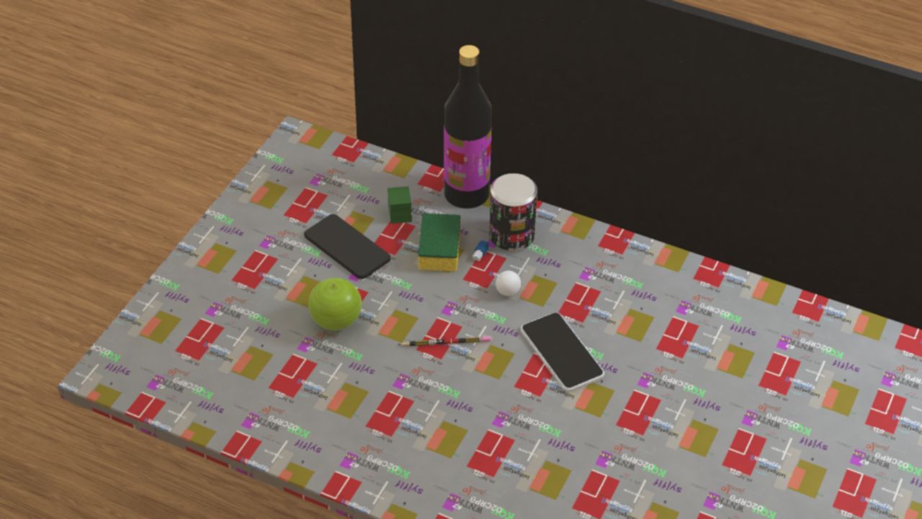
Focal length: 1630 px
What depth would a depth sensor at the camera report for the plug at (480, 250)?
About 2.62 metres

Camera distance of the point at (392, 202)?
About 2.64 metres

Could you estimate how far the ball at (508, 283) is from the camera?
About 2.54 metres

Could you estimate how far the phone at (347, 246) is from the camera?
About 2.62 metres

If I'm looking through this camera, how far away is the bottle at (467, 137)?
About 2.59 metres

